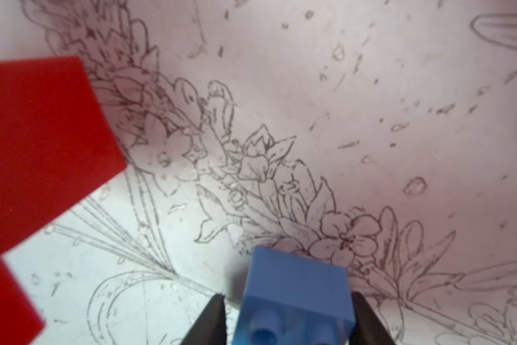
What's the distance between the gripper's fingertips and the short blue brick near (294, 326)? about 23 mm
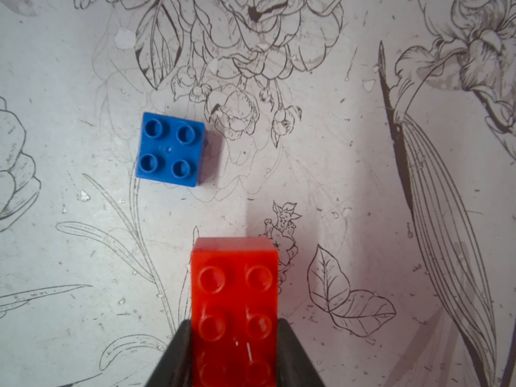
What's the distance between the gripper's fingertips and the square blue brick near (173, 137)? about 90 mm
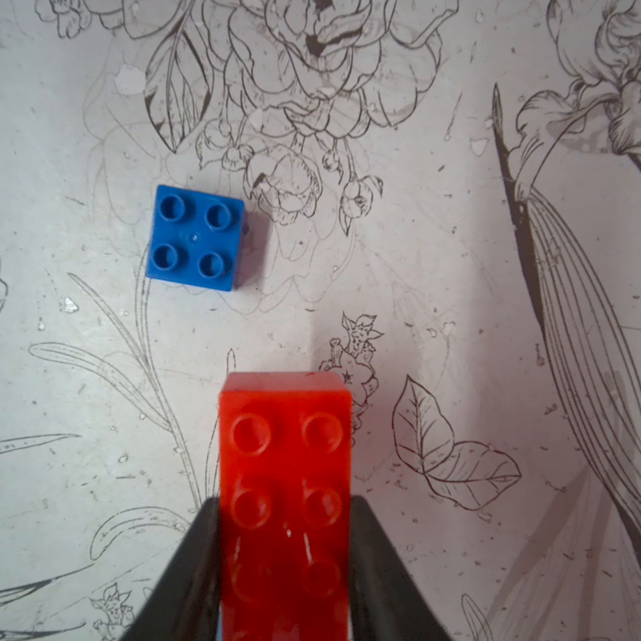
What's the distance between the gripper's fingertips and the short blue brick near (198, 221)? about 94 mm
